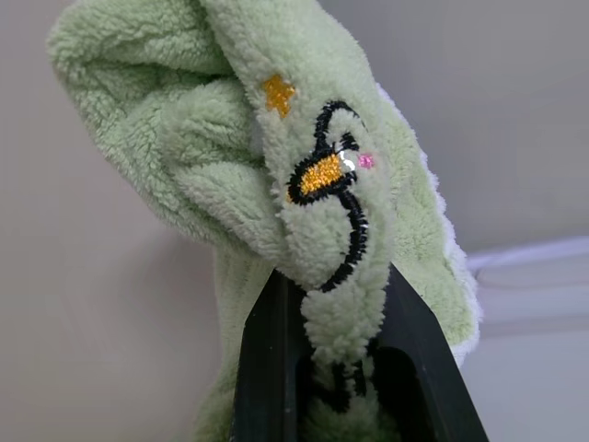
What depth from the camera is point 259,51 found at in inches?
2.42

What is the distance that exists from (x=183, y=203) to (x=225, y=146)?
16mm

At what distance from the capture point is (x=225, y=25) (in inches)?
2.42

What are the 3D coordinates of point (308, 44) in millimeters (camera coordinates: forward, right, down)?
(67, 4, -32)

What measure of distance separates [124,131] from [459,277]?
0.350 feet

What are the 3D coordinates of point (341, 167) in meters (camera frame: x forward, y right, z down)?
(0.061, 0.009, -0.009)

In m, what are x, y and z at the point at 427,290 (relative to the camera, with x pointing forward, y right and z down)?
(0.110, 0.042, 0.021)

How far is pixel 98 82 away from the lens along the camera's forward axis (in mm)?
73

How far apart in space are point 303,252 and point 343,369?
21 mm

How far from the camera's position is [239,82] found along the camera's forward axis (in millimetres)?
67

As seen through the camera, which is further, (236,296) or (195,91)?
(236,296)

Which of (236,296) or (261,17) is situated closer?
(261,17)

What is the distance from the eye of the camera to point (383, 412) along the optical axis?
6.2 cm

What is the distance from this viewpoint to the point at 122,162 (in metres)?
0.077

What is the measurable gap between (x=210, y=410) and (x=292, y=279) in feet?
0.112

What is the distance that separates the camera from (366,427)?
62 millimetres

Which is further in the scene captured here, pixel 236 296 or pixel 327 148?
pixel 236 296

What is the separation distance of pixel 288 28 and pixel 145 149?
1.43 inches

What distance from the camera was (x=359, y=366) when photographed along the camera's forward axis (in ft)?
0.199

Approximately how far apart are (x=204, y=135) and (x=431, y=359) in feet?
0.184

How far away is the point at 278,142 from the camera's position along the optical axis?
0.061 metres
